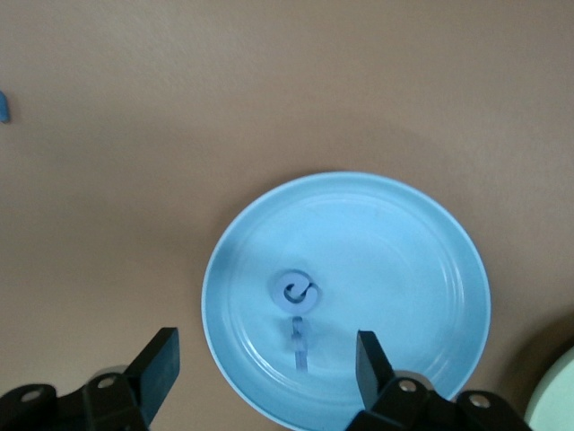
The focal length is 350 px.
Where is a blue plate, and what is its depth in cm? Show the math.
Position in the image: (412, 233)
Endpoints: (206, 337), (479, 258)
Size in pixels = sqrt((479 - 206)^2 + (337 - 258)^2) = 284 px
Actual size: about 19.4 cm
Distance from the camera = focal length * actual size / size in pixels = 350 * 19.4 / 284 = 23.9 cm
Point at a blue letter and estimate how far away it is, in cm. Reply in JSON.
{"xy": [296, 293], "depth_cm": 25.4}
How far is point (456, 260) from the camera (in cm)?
23.5
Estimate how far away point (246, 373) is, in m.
0.264
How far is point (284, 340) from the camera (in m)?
0.268
